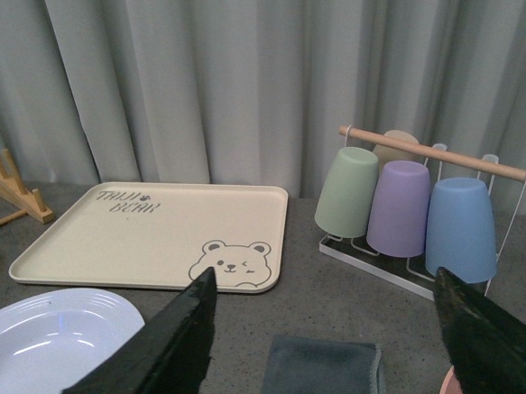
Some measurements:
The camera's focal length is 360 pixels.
The plate @ column 59, row 334, left or right of the fingertips, and how much?
Answer:
left: 27.4 centimeters
How far are you from the grey cloth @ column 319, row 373? Measure from the fingertips.
Answer:
31.0 centimeters
